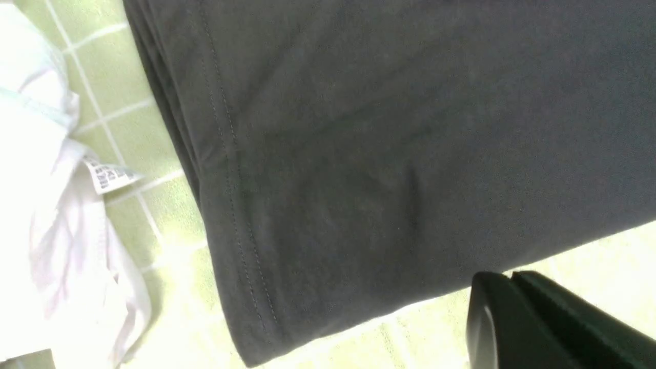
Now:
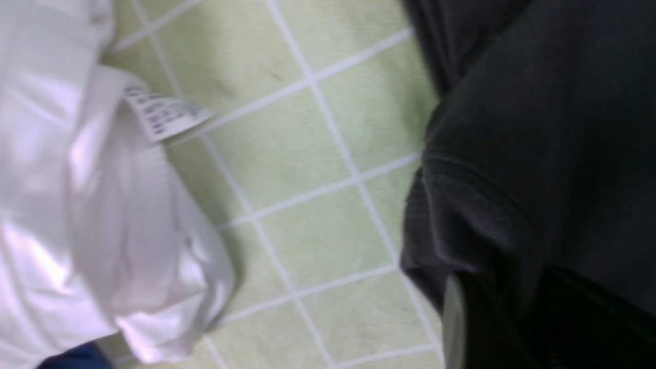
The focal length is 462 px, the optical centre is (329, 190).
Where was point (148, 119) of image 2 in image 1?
[98, 176]
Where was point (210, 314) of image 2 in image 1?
[128, 342]
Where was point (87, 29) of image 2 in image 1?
[63, 118]
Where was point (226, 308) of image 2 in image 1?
[142, 338]
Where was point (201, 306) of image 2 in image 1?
[122, 331]
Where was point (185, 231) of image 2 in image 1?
[114, 269]
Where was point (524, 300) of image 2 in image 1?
on the gripper
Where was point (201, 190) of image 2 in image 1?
[130, 238]
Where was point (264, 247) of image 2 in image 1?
[177, 284]
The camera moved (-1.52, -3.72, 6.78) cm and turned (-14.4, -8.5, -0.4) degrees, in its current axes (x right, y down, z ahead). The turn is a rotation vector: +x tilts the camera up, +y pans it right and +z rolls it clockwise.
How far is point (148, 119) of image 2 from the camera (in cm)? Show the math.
Match in image 1: (98, 176)
Lens distortion: small
With the camera's turn undone = (98, 176) rotated by (14.4, 8.5, 0.4) degrees = (172, 59)
Disparity in y = 59 − 119 = -60 px
Pixels from centre = 59 − 190 = -131 px
Depth = (focal length × move down − pixels from centre × move ahead) ÷ disparity = (462 × (-3.72) − (-131) × 6.78) ÷ (-60) = (-1718.64 − (-888.18)) ÷ (-60) = -830.46 ÷ (-60) = 13.8 cm
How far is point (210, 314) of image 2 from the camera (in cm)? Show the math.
Match in image 1: (128, 342)
Lens distortion: small
With the camera's turn undone = (128, 342) rotated by (14.4, 8.5, 0.4) degrees = (212, 215)
Disparity in y = 215 − 314 = -99 px
Pixels from centre = 215 − 190 = 25 px
Depth = (focal length × move down − pixels from centre × move ahead) ÷ disparity = (462 × (-3.72) − 25 × 6.78) ÷ (-99) = (-1718.64 − 169.5) ÷ (-99) = -1888.14 ÷ (-99) = 19.1 cm
